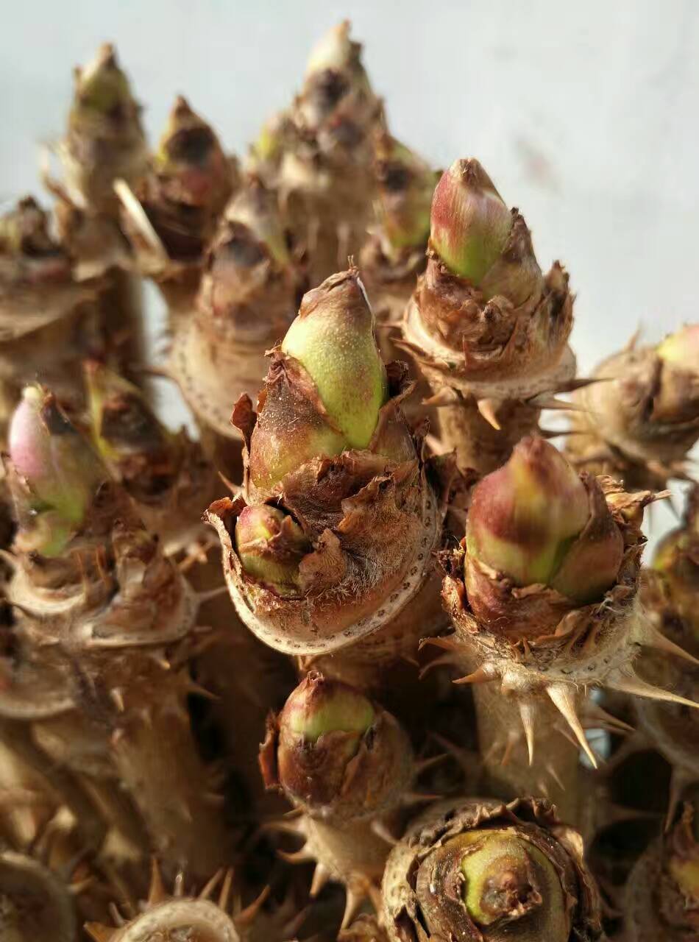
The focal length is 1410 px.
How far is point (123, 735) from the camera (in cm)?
26.5
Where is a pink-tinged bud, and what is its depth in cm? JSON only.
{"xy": [541, 528], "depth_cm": 19.4}
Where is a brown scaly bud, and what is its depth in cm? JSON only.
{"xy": [332, 478], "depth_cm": 20.3}
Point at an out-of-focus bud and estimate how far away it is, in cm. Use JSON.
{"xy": [51, 471], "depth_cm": 24.2}
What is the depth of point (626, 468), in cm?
28.4
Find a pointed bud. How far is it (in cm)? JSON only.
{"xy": [342, 354], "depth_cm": 20.3}
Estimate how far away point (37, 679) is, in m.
0.27
